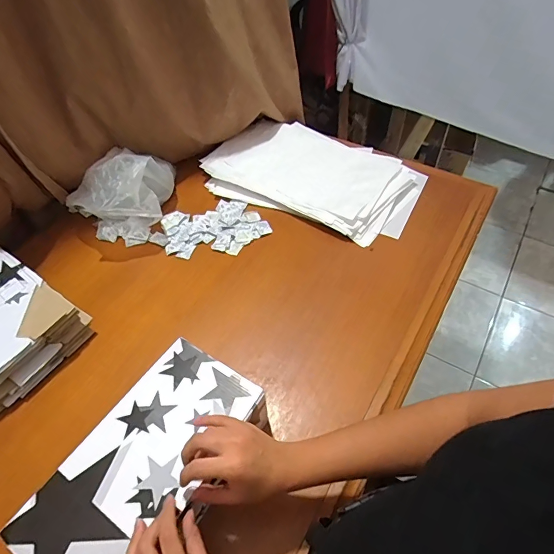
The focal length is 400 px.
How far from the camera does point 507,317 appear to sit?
159.6 centimetres

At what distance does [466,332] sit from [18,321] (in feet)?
4.85

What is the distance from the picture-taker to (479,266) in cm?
173.0

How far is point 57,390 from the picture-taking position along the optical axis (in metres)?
0.62

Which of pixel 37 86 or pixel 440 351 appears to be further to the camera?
pixel 440 351

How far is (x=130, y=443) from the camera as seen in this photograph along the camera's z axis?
18.48 inches

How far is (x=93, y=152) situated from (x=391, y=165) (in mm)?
641

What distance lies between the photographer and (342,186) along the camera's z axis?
0.86 metres

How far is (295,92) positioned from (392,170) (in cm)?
32.2

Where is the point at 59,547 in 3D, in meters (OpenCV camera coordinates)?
(-0.222, 0.277, 0.406)

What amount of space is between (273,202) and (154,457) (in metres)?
0.56

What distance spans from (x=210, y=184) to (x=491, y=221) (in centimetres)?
151.8

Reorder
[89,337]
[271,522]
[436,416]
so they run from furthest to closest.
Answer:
1. [89,337]
2. [271,522]
3. [436,416]

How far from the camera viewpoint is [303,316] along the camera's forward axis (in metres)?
0.69

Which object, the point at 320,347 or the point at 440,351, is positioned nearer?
the point at 320,347

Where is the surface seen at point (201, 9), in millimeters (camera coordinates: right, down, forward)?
(-136, -485, 718)

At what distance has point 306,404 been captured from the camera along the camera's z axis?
593mm

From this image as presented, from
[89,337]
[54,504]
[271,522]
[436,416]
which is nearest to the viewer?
[436,416]

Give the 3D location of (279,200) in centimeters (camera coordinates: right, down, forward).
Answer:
(0.5, -16.5, 85.3)

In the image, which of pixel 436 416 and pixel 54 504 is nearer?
pixel 436 416

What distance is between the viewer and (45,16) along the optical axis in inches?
24.41

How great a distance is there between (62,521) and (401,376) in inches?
18.75

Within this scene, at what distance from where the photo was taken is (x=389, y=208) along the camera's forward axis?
82.2 cm
